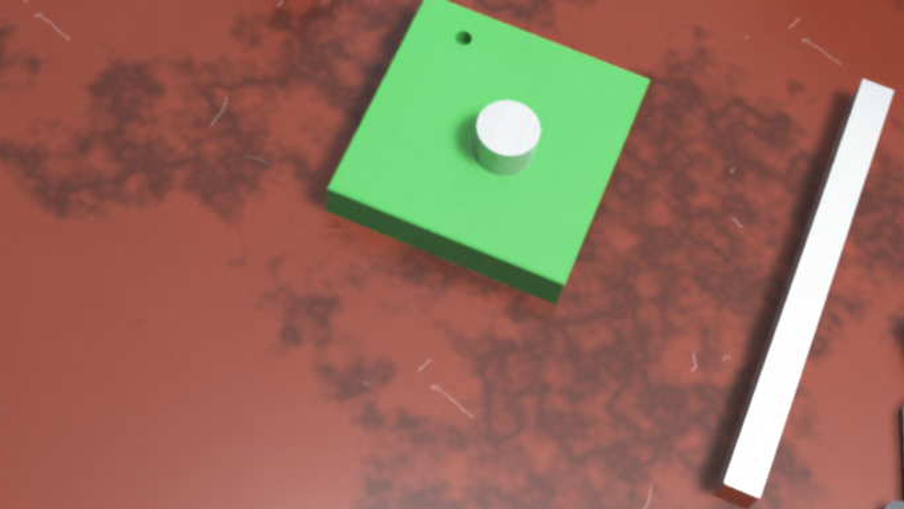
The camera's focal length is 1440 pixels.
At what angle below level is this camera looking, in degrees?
63

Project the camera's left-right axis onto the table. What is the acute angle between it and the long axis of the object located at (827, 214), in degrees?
68

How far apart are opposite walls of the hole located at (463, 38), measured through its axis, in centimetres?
0.5

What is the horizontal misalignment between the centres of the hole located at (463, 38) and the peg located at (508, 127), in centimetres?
3.6

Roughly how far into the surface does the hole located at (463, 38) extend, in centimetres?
0.5

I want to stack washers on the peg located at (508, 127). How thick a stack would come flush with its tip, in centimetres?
1.1

